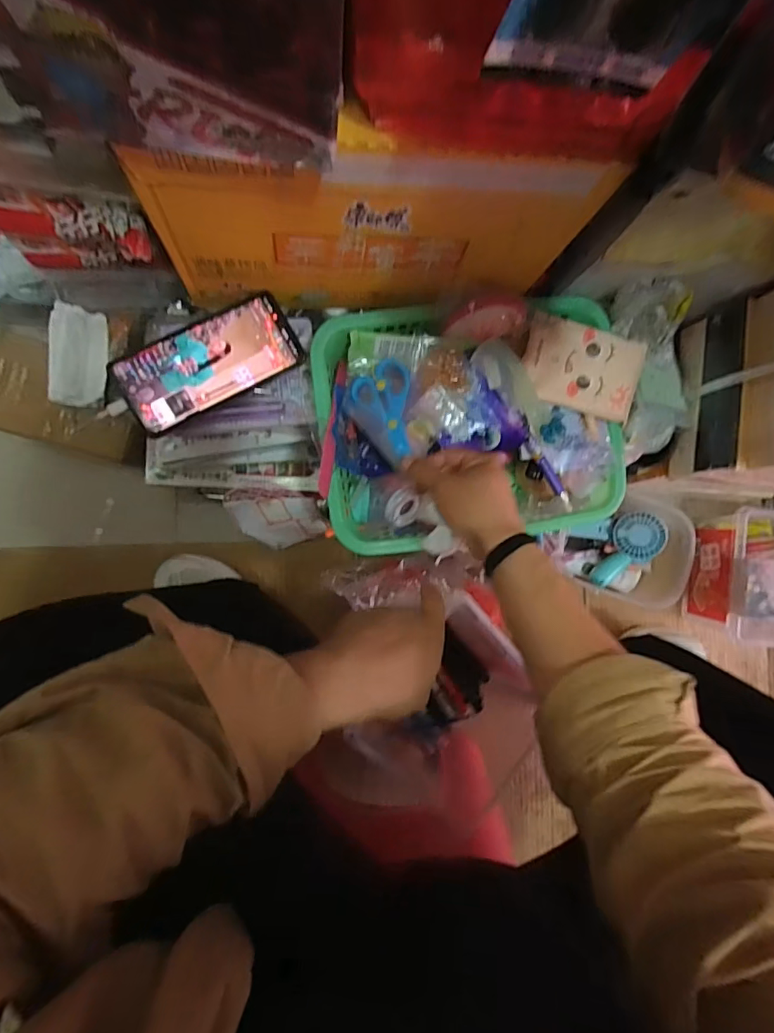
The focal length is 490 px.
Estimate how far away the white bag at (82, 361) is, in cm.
46.2
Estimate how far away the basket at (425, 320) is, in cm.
50.3
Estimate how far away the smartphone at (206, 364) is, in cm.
46.1
